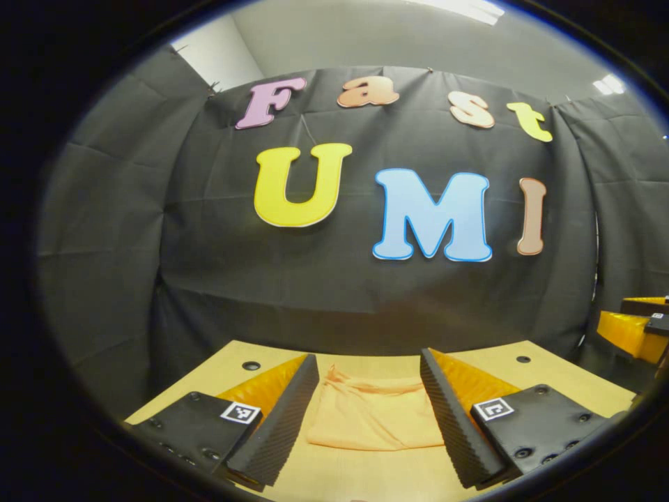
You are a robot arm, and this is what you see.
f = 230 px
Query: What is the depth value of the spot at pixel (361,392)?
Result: Around 45.2 cm.
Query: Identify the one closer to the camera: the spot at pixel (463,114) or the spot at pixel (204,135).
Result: The spot at pixel (463,114).
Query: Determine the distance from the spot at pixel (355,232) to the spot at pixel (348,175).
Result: Around 23.4 cm.
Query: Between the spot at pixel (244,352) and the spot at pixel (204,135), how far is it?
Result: Around 111.4 cm.
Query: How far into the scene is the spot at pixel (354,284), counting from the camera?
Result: Around 70.8 cm.
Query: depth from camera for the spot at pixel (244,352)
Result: Around 65.5 cm.
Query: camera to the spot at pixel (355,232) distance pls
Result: Around 72.1 cm.
